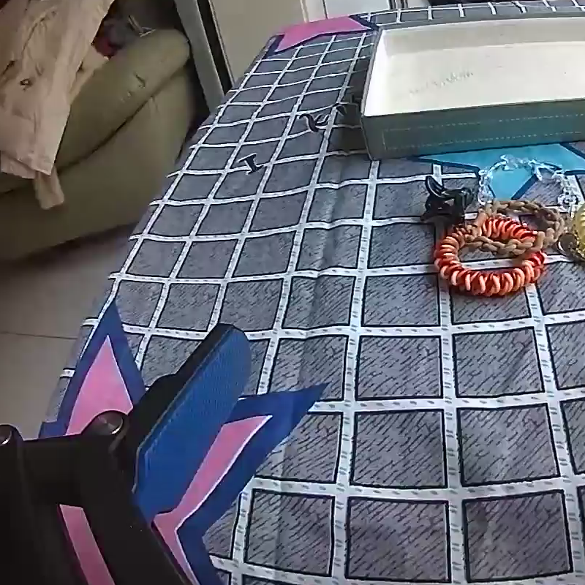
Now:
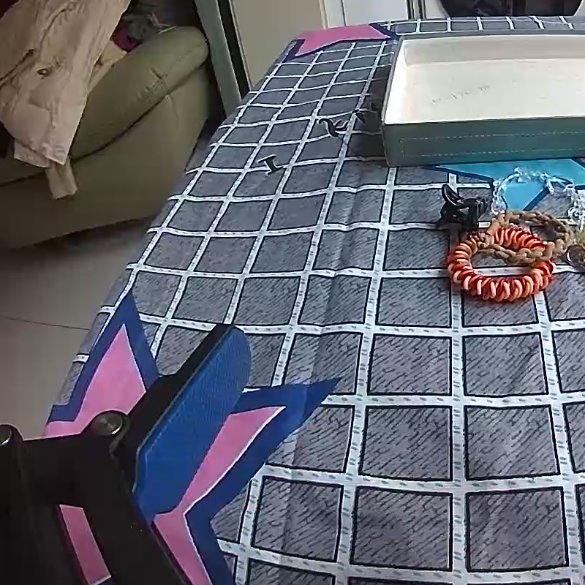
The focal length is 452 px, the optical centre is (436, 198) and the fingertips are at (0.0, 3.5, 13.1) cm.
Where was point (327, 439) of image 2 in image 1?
[315, 448]
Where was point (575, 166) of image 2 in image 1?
[563, 151]
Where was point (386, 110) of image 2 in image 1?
[366, 101]
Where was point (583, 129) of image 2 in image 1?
[571, 113]
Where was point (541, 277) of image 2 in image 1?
[532, 269]
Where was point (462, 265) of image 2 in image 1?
[449, 260]
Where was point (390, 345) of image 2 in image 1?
[377, 347]
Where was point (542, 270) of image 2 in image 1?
[532, 262]
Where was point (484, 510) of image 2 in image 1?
[482, 517]
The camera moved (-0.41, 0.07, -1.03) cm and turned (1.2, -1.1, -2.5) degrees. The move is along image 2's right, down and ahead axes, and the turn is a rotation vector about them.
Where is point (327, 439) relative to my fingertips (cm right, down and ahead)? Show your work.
Match in image 1: (315, 448)
Lens distortion: too large to triangulate
Depth by eye ≈ 17.0 cm
Right of the camera ≈ -4.7 cm
Down from the camera ≈ 10.3 cm
From the fingertips = (right, down, depth) − fingertips = (-4.7, 10.3, 17.0) − (0.0, 3.5, 13.1) = (-4.7, 6.8, 3.9) cm
Between the fingers? no
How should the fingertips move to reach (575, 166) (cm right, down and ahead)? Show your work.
Match in image 1: (563, 151)
Lens distortion: small
Corrected for the turn = (563, 151) rotated by (-1.2, 1.1, 2.5) degrees = (574, 166)
Shift in x = 574 − 575 = -1 px, too small to triangulate
Depth by eye ≈ 31.7 cm
Right of the camera ≈ 10.1 cm
Down from the camera ≈ -2.3 cm
From the fingertips = (right, down, depth) − fingertips = (10.1, -2.3, 31.7) − (0.0, 3.5, 13.1) = (10.1, -5.8, 18.6) cm
Between the fingers? no
